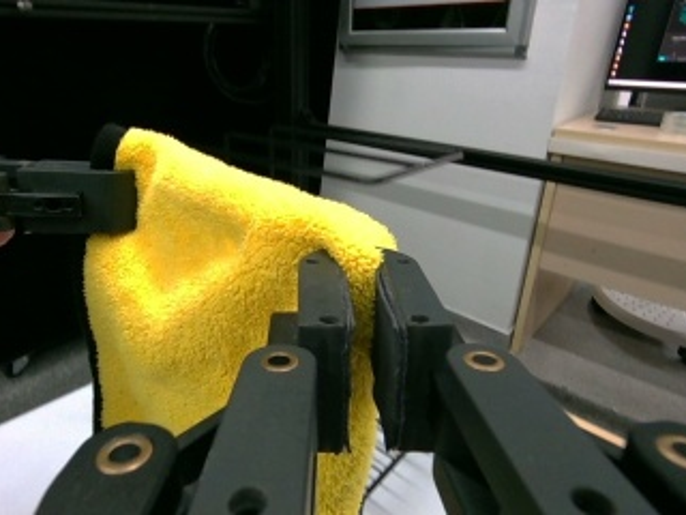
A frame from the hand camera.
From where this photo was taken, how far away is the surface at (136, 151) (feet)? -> 0.6 ft
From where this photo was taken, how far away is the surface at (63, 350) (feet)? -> 4.9 ft
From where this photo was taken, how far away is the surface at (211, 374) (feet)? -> 0.5 ft
